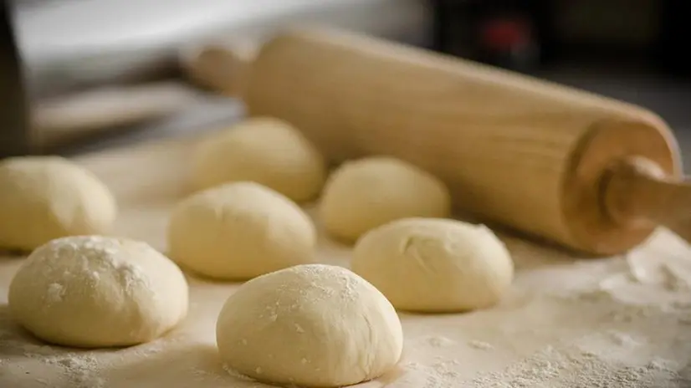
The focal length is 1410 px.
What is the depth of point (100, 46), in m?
0.924
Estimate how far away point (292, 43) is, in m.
0.934
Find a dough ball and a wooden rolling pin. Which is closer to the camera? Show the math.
Dough ball: at (98, 293), depth ≈ 63.9 cm
Wooden rolling pin: at (473, 133), depth ≈ 79.6 cm
Compare the depths: 63.9 < 79.6
Closer: dough ball
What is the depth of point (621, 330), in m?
0.674
